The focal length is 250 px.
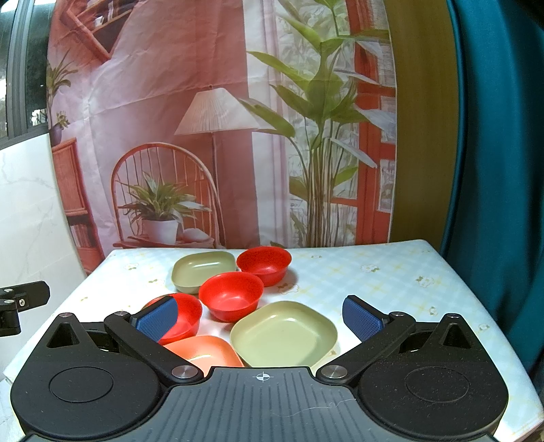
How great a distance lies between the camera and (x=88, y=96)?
63.2cm

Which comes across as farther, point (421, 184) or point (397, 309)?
point (421, 184)

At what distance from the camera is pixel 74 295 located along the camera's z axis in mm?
520

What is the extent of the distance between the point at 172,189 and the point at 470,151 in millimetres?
855

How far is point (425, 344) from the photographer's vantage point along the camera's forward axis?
0.199 ft

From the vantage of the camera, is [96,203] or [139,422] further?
[96,203]

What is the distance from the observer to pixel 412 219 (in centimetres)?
67.7

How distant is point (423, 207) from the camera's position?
672mm

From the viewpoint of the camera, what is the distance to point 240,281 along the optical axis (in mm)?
492

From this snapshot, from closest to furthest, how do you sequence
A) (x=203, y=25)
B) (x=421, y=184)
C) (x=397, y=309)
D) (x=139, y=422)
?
(x=139, y=422)
(x=397, y=309)
(x=203, y=25)
(x=421, y=184)

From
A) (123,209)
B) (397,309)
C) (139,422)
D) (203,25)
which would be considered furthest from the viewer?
(123,209)

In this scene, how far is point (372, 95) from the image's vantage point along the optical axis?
1.756 feet

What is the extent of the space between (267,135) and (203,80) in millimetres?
240

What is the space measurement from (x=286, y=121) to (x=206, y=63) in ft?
0.92

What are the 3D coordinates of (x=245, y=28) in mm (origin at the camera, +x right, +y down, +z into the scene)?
(-44, -553, 504)

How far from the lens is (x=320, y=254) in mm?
645

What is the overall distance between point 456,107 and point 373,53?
30.8cm

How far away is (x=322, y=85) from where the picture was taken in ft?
1.81

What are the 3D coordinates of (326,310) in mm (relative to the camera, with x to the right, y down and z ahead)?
(117, 135, 446)

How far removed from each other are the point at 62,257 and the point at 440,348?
1407 mm

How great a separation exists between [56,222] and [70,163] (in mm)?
381

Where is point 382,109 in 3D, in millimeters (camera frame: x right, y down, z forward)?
(309, -330, 547)

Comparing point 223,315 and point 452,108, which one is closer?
point 223,315
